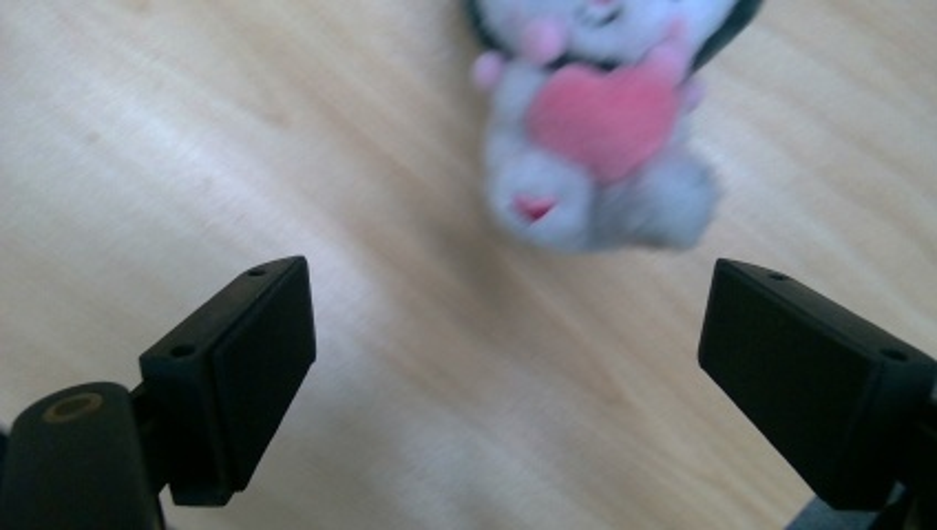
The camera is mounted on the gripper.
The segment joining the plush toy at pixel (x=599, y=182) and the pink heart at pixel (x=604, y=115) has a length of 13 millimeters.
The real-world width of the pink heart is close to 26 millimeters.
